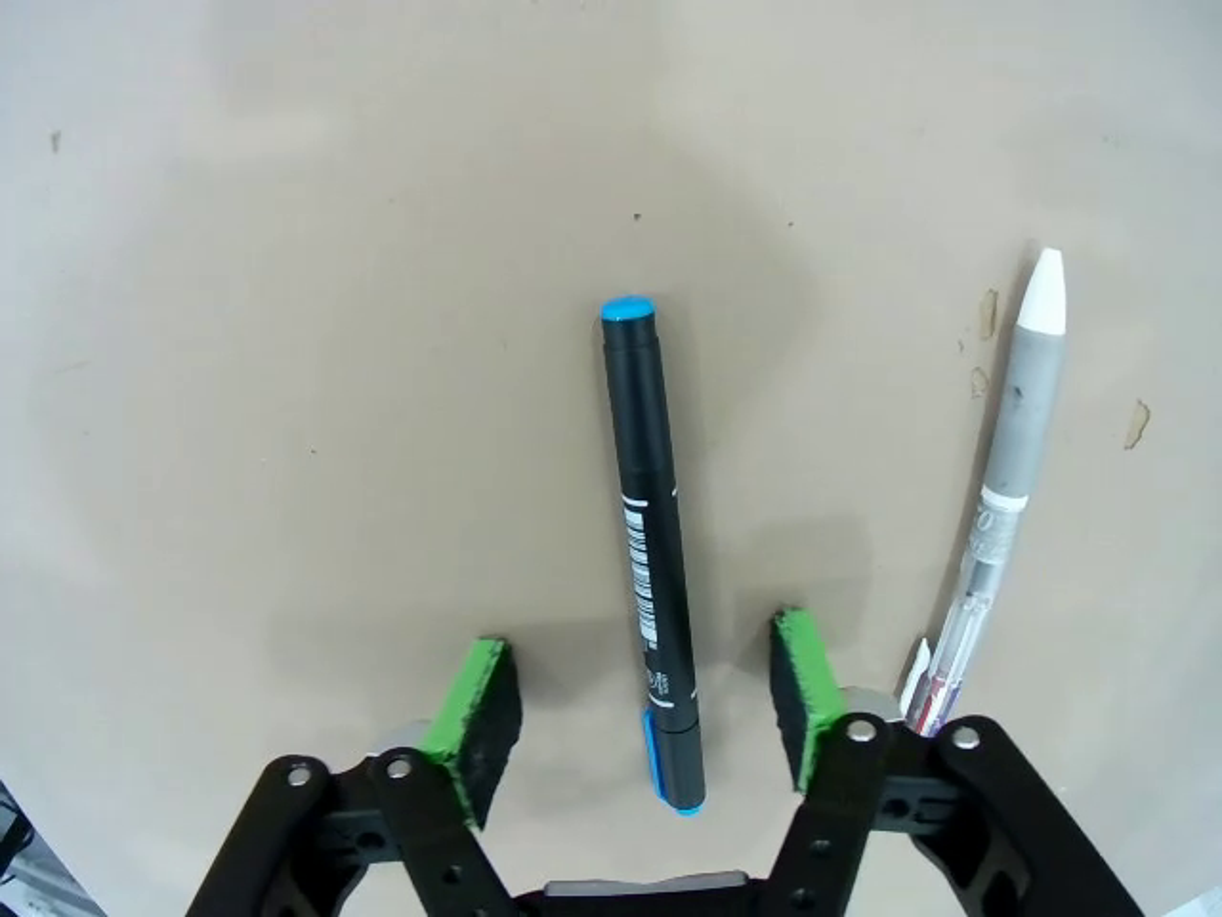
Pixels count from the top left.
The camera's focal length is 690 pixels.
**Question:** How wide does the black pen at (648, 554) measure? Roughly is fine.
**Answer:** Approx. 10 millimetres.

